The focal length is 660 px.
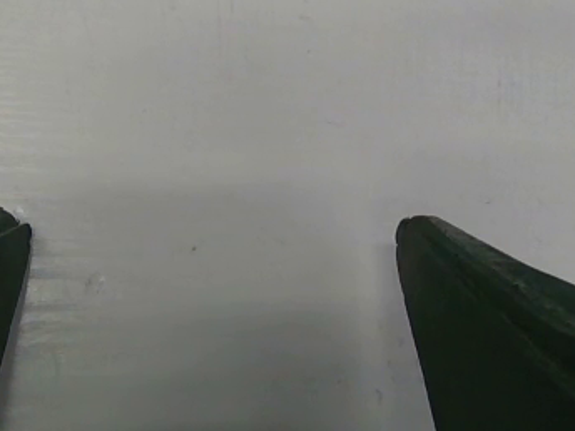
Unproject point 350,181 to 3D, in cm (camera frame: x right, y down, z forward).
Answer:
(1.6, -0.9, 17.5)

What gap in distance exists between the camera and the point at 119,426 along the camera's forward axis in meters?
0.146

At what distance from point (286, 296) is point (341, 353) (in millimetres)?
19

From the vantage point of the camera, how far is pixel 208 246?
16.0cm

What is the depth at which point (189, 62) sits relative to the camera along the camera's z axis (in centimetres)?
16.8

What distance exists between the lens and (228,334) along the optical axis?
157 millimetres

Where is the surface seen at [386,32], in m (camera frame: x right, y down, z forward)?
(0.028, -0.053, 0.188)

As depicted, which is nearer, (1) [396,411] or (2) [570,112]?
(1) [396,411]

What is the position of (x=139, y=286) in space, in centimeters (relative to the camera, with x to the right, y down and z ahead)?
(-3.5, 1.7, 15.3)

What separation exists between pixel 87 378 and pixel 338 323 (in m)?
0.061

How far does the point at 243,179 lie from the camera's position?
0.545 feet

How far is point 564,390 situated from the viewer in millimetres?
86

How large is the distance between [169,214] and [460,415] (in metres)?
0.078

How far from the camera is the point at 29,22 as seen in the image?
0.518ft

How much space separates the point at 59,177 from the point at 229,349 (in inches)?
2.26

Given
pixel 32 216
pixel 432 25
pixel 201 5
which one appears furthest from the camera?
pixel 432 25

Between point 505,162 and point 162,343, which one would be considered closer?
point 162,343

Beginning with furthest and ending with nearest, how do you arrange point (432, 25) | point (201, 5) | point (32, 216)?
point (432, 25), point (201, 5), point (32, 216)

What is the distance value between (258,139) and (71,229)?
5.2cm

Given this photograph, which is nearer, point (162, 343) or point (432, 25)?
point (162, 343)

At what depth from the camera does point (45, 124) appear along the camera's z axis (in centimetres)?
15.4

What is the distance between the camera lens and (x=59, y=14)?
161 mm

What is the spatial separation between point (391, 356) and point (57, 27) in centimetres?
11.8
